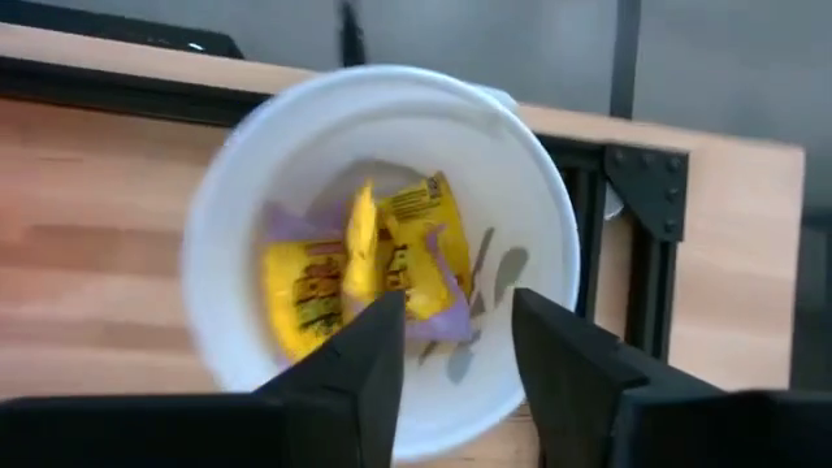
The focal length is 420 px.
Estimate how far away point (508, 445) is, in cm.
27.9
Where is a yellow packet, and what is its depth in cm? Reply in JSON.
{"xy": [304, 265], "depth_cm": 19.2}
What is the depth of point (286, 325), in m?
0.183
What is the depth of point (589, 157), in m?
0.271
